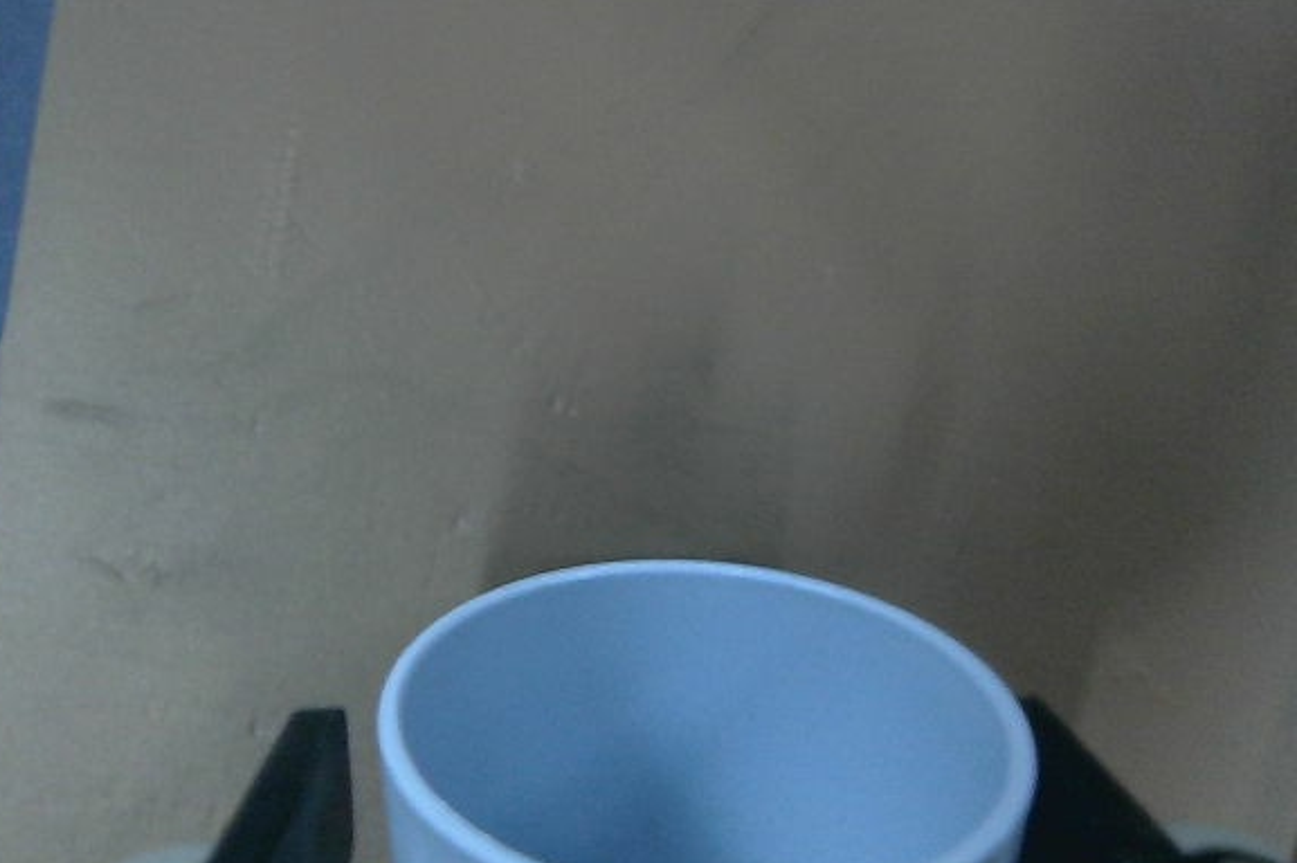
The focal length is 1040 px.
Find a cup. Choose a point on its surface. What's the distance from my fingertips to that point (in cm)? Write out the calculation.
Where the fingertips would meet: pixel (660, 727), depth ≈ 16.0 cm
Cup: pixel (635, 724), depth ≈ 16.5 cm
Forward = object depth − fingertip depth = 16.5 − 16.0 = 0.5 cm
Right of the fingertips ≈ -0.4 cm
Down from the fingertips ≈ 0.1 cm
Distance = √(forward² + right² + down²) = √(0.5² + (-0.4)² + 0.1²) = 0.6 cm
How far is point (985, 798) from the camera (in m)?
0.141
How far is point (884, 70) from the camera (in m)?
0.165
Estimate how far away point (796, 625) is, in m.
0.163
